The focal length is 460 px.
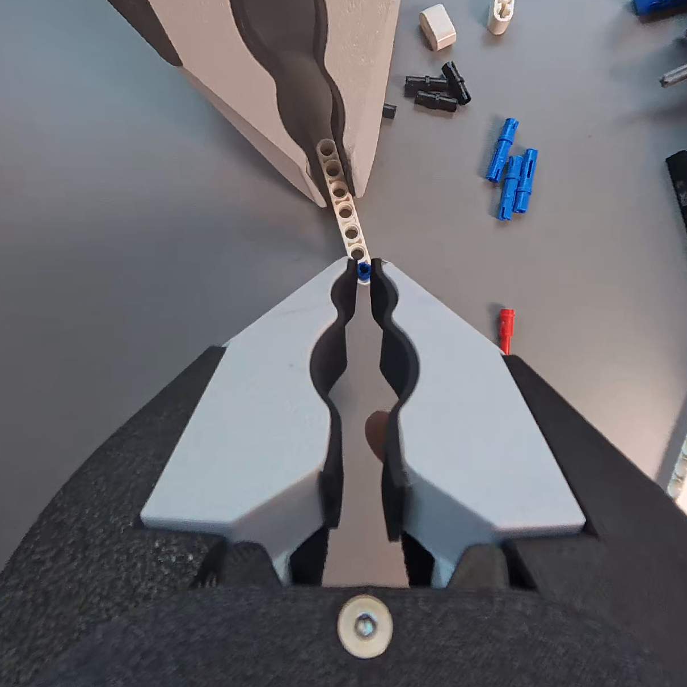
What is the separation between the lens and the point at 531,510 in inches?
2.60

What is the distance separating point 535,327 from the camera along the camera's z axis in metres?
0.170

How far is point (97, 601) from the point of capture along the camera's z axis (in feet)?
0.196

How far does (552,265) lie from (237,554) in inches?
6.02

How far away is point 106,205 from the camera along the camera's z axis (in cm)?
17.6

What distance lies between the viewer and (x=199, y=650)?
2.02 inches

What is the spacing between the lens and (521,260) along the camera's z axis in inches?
6.66

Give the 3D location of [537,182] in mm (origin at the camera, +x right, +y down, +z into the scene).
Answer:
(75, -63, 167)

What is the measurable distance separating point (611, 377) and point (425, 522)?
132 mm

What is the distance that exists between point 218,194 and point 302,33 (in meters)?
0.071

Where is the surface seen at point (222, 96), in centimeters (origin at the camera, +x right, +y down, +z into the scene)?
(-3.5, -7.2, 12.8)

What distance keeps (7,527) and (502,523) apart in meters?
0.192

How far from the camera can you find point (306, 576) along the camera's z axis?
6.99 inches

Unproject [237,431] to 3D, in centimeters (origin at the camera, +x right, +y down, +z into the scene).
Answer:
(-1.7, 1.4, 8.0)

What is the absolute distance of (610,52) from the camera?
163 millimetres

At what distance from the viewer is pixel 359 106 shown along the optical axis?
133 mm
